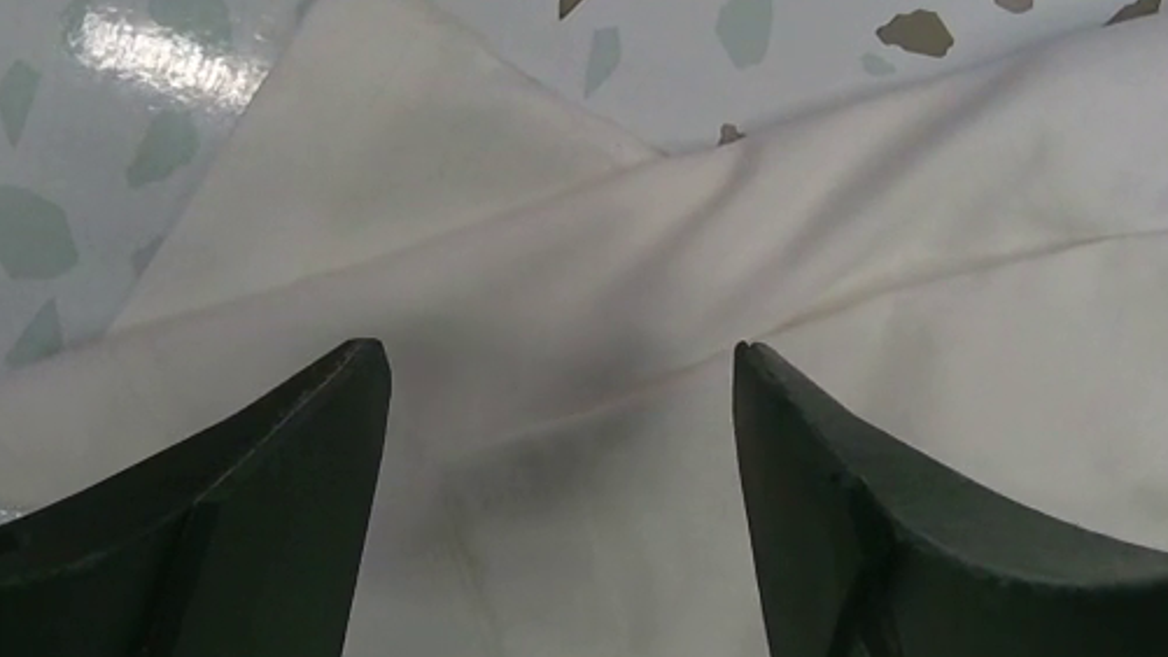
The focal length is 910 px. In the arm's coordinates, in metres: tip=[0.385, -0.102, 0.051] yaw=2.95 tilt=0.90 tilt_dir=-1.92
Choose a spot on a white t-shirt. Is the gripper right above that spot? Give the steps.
White t-shirt: pixel (894, 255)
Going straight down, the gripper lands at: (526, 341)
Gap right in the image ≈ 0.081 m
Gap up in the image ≈ 0.018 m
Image right, in the arm's axes = (cos(yaw), sin(yaw)) = (cos(2.95), sin(2.95)) = (-0.982, 0.190)
Image up, in the arm's axes = (-sin(yaw), cos(yaw)) = (-0.190, -0.982)
Move = gap right * image right + gap up * image up = 0.081 * (-0.982, 0.190) + 0.018 * (-0.190, -0.982) = (-0.083, -0.002) m
Goal = tip + move = (0.385, -0.102) + (-0.083, -0.002) = (0.302, -0.104) m
Length of the move = sqrt((-0.083)^2 + (-0.002)^2) = 0.083 m
Lined up (within 0.02 m)? 0.083 >= 0.02, so no
